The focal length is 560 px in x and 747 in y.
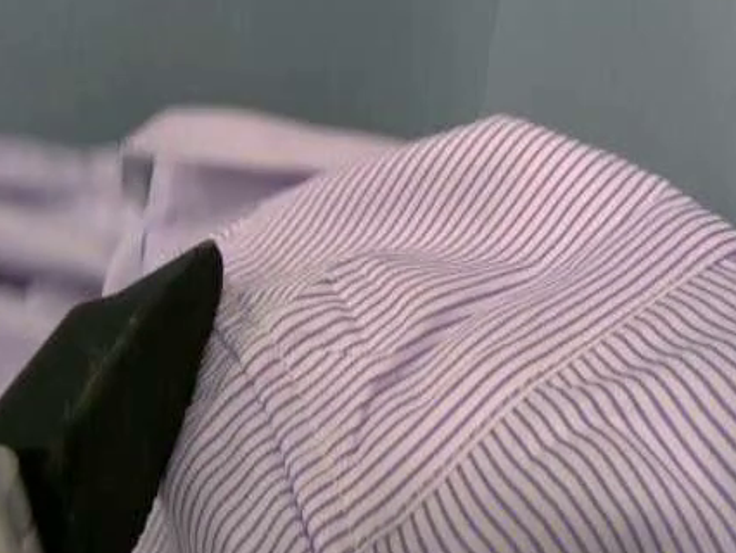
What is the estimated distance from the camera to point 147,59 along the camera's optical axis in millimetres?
417

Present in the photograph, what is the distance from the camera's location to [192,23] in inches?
16.04

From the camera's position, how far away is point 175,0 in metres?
0.398

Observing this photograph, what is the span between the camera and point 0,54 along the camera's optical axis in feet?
1.330

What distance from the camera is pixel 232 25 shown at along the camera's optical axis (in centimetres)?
41.0

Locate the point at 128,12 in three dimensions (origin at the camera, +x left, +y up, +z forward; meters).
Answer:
(0.167, 0.138, 0.399)

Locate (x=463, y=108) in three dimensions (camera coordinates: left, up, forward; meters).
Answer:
(-0.079, 0.104, 0.457)

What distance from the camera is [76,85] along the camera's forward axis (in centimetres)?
42.2

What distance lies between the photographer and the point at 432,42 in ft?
1.413

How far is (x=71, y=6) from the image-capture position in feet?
1.290

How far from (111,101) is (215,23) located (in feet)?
0.304

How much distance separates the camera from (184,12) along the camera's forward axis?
0.403m

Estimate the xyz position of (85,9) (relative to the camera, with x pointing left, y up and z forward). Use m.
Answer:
(0.194, 0.138, 0.395)
